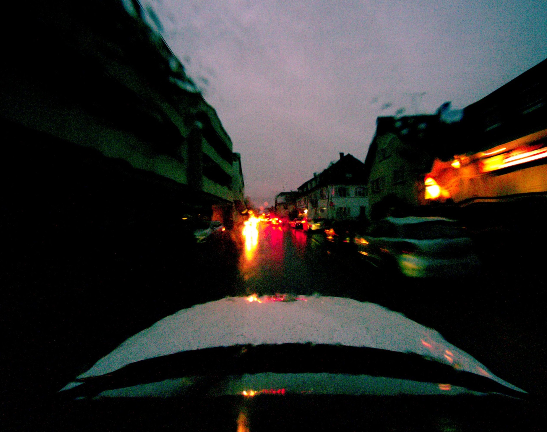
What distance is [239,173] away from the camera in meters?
32.1

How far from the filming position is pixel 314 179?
44323 mm

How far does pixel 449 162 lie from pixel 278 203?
60.4 meters

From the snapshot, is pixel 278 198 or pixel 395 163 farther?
pixel 278 198

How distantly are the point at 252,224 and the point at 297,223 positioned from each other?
16077 millimetres

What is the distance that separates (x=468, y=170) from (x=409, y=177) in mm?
5268

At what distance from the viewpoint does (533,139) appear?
704 centimetres

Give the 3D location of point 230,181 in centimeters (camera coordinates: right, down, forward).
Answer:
(-523, -408, 2562)

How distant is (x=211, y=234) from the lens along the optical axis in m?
12.9

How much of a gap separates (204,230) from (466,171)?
1426 centimetres

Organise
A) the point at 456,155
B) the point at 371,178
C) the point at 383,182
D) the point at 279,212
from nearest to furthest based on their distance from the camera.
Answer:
1. the point at 456,155
2. the point at 383,182
3. the point at 371,178
4. the point at 279,212

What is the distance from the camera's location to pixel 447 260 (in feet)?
12.2

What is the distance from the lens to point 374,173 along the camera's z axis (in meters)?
21.3

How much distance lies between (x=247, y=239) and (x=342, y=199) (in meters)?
35.6

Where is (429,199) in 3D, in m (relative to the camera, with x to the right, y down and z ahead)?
(10.79, -1.14, 14.18)

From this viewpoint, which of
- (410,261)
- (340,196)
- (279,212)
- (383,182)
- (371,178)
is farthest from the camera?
(279,212)

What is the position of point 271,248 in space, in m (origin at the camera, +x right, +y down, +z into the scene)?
(-0.10, 1.58, 10.27)

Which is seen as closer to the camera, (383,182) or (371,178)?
(383,182)

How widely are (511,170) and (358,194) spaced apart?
98.9 feet

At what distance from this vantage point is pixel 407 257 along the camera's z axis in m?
3.96

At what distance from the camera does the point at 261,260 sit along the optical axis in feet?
24.6

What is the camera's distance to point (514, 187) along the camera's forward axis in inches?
314

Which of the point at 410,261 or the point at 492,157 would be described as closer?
the point at 410,261
